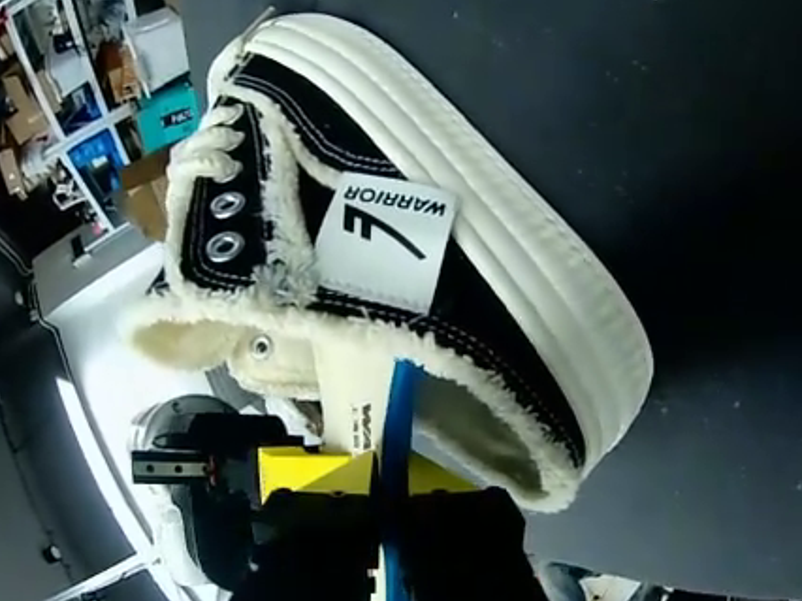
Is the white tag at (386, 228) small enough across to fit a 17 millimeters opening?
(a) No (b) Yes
a
